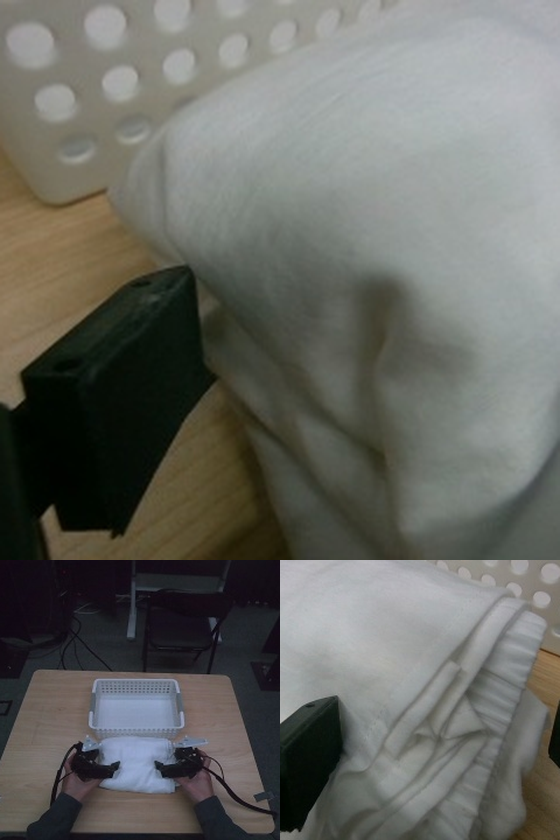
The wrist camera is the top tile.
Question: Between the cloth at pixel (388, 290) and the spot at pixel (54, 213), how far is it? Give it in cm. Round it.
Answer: 11cm

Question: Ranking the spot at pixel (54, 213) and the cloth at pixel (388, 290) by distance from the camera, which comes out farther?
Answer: The spot at pixel (54, 213)

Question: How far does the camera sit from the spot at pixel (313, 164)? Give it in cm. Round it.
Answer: 9cm

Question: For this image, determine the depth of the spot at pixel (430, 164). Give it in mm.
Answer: 86mm

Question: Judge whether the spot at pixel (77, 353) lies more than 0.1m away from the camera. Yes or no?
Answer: No

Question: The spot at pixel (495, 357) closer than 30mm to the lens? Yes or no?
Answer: No

